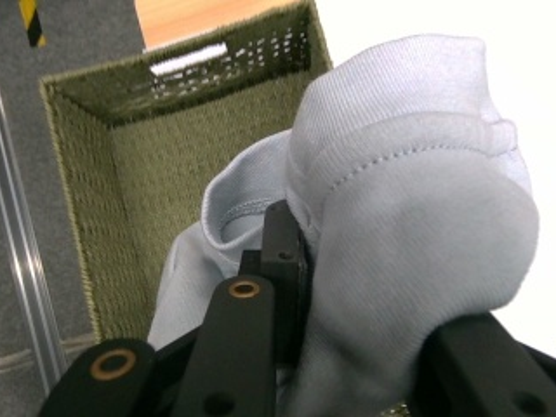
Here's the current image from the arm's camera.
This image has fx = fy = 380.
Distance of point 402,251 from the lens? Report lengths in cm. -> 6.7 cm
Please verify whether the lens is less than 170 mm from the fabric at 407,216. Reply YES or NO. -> YES
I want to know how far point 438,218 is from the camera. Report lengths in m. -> 0.066 m
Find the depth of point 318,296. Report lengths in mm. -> 77 mm
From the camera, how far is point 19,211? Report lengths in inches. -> 43.5 in
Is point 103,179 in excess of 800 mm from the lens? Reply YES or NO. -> NO
